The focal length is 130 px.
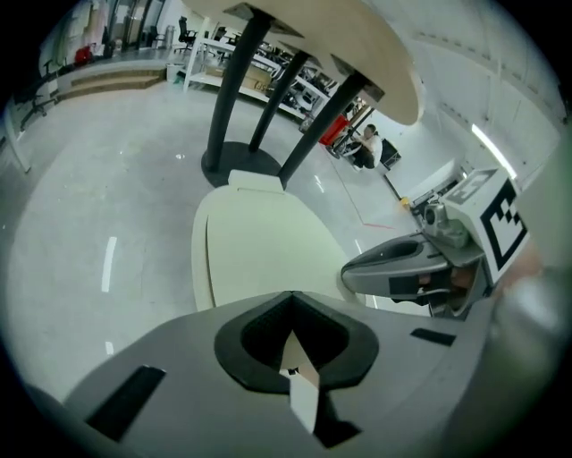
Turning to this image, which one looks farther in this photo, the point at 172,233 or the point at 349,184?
the point at 349,184

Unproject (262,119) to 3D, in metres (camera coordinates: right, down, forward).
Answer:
(-0.175, -0.716, 0.734)

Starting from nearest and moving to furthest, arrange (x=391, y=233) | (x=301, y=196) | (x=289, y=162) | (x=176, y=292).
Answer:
(x=176, y=292) < (x=289, y=162) < (x=301, y=196) < (x=391, y=233)

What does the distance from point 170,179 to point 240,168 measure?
16.44 inches

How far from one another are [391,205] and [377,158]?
1270 millimetres

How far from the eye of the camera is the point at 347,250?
0.997m

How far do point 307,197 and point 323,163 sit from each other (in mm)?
831

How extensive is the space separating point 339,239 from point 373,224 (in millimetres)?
830

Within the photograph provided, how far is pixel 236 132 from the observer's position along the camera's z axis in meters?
0.965

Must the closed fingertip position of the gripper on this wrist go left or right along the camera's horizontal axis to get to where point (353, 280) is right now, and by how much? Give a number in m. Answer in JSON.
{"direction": "right", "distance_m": 0.060}

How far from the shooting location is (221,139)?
0.531m

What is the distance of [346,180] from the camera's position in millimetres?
1712

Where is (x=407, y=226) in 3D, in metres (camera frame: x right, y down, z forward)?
(3.163, -0.047, 2.902)

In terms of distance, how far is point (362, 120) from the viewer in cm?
148.3

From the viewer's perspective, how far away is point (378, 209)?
6.306 feet

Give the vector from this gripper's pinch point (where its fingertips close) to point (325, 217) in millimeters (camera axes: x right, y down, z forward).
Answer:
(282, -138, 928)

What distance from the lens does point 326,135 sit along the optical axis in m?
1.849

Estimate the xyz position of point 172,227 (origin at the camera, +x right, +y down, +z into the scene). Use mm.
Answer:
(-493, -4, 465)

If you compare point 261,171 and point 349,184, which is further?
point 349,184

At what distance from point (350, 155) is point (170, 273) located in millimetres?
3048

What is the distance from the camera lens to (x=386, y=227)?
176.9cm

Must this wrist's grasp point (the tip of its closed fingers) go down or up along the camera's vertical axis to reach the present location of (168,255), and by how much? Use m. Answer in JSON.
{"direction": "down", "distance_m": 0.051}

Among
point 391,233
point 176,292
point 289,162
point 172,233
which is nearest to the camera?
point 176,292

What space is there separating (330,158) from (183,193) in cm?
189.3

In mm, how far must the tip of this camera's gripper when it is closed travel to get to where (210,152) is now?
757

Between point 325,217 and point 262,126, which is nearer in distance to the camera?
point 262,126

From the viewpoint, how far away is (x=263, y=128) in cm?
78.2
